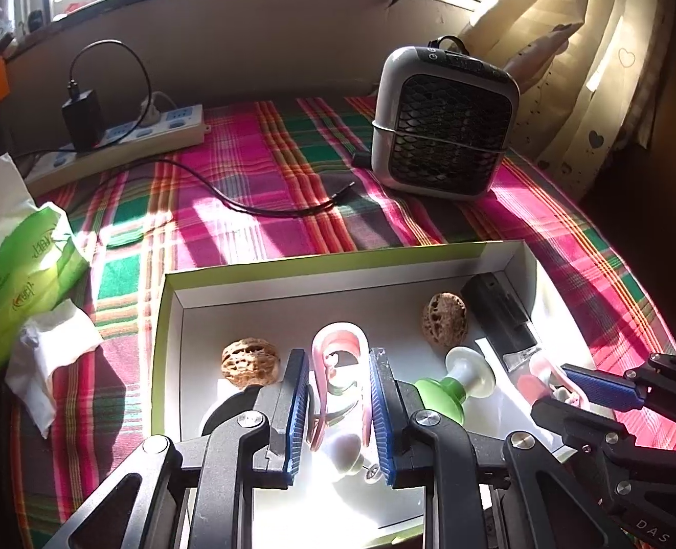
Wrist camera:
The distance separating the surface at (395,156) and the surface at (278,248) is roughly 12.1 cm.
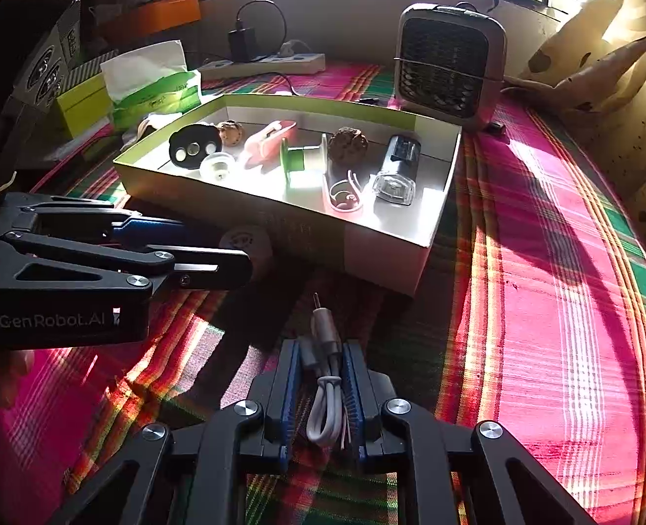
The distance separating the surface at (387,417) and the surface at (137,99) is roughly 46.2 cm.
